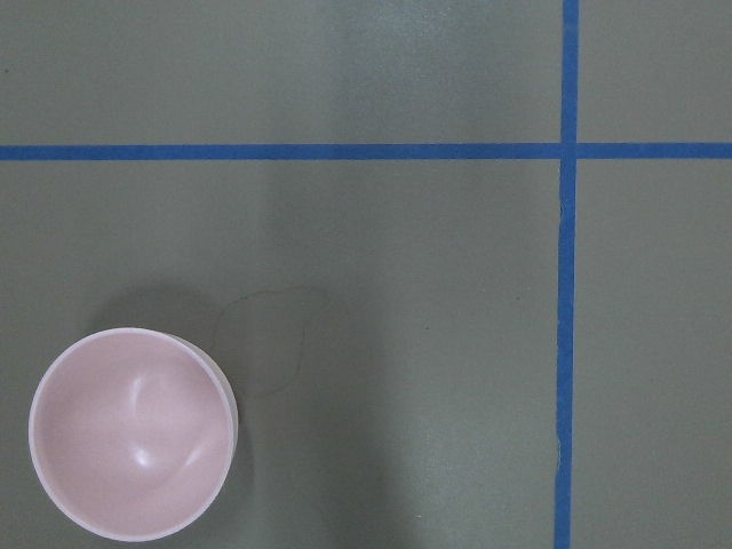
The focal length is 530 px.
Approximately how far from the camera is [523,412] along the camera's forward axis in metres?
0.335

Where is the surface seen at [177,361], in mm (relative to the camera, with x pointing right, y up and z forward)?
(-123, -58, 344)

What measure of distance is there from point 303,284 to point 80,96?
20.0 cm

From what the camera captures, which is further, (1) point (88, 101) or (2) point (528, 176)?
(1) point (88, 101)

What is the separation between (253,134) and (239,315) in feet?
0.394

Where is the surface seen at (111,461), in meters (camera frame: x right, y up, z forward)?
(-0.163, -0.121, 0.337)

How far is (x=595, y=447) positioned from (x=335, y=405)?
166 mm

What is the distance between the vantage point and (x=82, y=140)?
35.8 cm

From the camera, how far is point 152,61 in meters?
0.354

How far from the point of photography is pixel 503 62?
33.6 cm

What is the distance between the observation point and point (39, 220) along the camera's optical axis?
0.360 m

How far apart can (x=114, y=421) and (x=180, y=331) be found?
71 mm

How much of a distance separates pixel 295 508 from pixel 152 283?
178 mm

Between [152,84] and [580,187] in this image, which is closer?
[580,187]

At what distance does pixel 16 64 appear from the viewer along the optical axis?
1.186ft

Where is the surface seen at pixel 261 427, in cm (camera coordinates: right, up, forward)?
(-7.0, -10.3, 35.0)

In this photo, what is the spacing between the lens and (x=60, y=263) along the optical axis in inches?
14.16

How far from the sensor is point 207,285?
352 millimetres

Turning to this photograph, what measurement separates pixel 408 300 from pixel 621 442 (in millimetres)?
160

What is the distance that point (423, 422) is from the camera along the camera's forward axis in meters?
0.340
